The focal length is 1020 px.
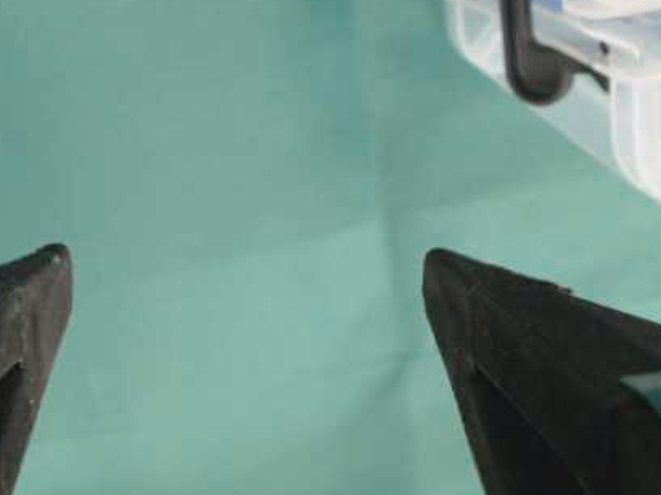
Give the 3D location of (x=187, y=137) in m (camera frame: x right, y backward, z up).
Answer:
(-0.060, -0.424, 0.046)

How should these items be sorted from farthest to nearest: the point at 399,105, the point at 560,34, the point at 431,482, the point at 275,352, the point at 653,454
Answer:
the point at 431,482, the point at 275,352, the point at 399,105, the point at 560,34, the point at 653,454

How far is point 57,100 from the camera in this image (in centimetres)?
40.5

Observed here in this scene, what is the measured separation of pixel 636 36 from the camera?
0.854 feet

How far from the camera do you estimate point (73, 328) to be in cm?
44.7

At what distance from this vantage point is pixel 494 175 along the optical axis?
465 millimetres

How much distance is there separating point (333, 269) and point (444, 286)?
310 millimetres

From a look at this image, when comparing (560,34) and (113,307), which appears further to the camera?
(113,307)

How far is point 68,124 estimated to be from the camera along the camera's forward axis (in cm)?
41.0

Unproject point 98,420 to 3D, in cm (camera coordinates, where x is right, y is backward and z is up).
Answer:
(-10.7, -46.9, -8.0)

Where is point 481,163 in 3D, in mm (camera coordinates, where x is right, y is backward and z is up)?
(67, -461, 37)

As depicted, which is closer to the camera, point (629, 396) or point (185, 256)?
point (629, 396)

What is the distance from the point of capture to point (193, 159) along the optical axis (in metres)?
0.428

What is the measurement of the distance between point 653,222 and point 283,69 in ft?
0.640

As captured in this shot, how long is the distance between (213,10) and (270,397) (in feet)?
0.607

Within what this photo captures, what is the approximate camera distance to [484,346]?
0.139m

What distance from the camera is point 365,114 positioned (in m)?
0.439

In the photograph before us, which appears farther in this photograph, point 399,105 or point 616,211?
point 616,211

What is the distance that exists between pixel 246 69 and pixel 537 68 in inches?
5.17

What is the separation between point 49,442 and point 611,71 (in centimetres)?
31.3

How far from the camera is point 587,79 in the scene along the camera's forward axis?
322mm

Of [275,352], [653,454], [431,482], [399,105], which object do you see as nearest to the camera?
[653,454]

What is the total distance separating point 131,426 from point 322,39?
0.653ft
